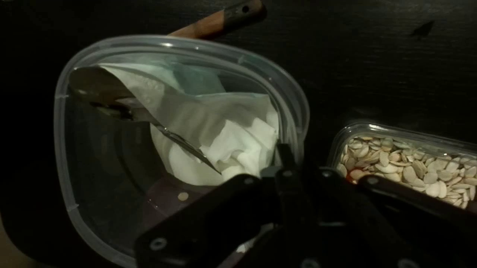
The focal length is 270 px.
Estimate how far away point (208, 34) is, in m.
0.35
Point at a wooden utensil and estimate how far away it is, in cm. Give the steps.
Position in the image: (247, 11)
Edges: (214, 13), (221, 32)
Apparent span = √((221 − 214)² + (32 − 13)²) = 20 px
True span ≈ 2.4 cm
Distance = focal length × true span / apparent span = 270 × 2.4 / 20 = 32.4 cm
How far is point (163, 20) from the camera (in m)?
0.37
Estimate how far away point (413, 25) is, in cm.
29.5
